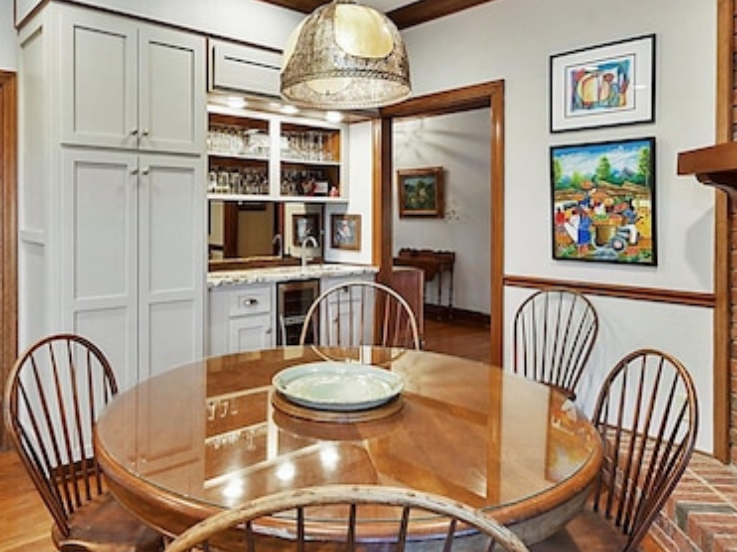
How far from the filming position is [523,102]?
3452mm

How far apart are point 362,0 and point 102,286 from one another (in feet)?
7.79

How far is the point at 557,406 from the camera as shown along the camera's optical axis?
181 cm

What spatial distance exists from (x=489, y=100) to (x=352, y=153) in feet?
4.05

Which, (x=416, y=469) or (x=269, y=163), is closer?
(x=416, y=469)

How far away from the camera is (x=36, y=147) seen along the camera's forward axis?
2892 millimetres

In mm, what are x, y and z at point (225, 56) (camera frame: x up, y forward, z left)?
(1264, 3343, 827)

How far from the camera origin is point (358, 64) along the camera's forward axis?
67.6 inches

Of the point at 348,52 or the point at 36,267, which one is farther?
the point at 36,267

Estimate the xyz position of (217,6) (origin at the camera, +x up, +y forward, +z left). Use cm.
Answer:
(152, 325, 86)

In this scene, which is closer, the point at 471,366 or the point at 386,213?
the point at 471,366

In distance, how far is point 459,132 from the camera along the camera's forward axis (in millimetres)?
7337

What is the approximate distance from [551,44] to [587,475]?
261 centimetres

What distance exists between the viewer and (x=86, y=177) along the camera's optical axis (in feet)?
9.24

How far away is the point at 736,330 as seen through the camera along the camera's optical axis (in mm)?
2778

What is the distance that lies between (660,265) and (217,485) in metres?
2.49

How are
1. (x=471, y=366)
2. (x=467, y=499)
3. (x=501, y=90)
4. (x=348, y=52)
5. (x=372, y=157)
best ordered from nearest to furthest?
(x=467, y=499)
(x=348, y=52)
(x=471, y=366)
(x=501, y=90)
(x=372, y=157)

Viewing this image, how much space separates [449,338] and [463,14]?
359cm

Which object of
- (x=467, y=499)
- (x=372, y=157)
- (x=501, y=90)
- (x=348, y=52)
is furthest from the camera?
(x=372, y=157)

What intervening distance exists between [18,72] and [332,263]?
250 centimetres

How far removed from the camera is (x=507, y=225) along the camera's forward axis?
11.8 ft

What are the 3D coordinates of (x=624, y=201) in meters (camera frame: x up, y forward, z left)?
(0.38, 3.09, -1.25)

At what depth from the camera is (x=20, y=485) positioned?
2856 millimetres
